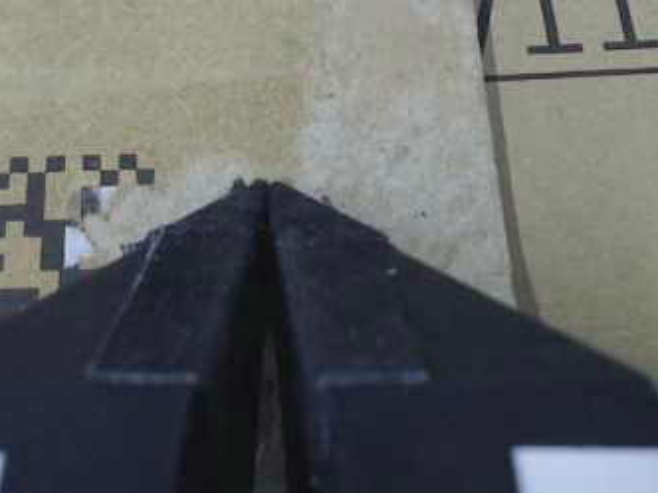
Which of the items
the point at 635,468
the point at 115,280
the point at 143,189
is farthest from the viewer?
the point at 143,189

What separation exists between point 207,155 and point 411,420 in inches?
3.46

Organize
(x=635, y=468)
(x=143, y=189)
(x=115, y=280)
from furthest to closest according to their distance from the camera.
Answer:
1. (x=143, y=189)
2. (x=115, y=280)
3. (x=635, y=468)

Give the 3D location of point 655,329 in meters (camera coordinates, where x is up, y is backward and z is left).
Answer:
(-0.011, -0.169, -0.042)

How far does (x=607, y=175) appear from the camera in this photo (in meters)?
0.177

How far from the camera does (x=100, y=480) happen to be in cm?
7.3

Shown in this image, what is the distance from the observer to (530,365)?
88 mm

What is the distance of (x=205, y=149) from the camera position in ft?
0.538

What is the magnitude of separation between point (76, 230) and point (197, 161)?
18 millimetres

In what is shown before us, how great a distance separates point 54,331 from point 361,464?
0.094ft

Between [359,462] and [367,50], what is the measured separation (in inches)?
4.01

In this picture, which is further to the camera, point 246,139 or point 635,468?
point 246,139

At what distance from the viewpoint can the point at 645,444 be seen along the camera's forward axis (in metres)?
0.079

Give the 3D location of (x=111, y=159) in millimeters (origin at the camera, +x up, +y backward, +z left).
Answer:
(11, -163, 28)

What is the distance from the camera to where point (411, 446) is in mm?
79

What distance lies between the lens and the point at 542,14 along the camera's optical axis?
188 mm

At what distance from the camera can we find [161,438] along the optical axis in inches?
3.03

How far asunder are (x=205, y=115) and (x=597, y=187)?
5.4 cm

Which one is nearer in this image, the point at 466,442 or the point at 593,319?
the point at 466,442

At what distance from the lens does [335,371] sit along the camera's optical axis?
3.43 inches

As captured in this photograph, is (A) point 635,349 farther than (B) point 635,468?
Yes

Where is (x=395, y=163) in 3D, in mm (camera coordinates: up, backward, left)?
(11, -164, -8)

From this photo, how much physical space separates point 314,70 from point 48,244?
0.042 metres
